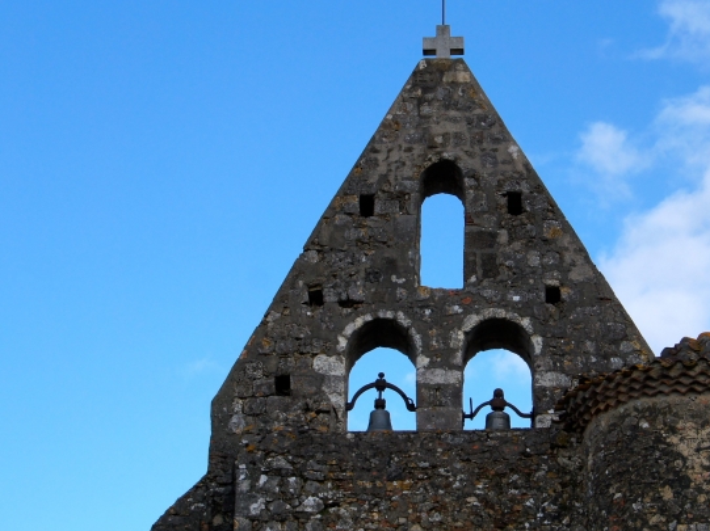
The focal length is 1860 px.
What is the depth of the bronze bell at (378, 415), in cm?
1862.5
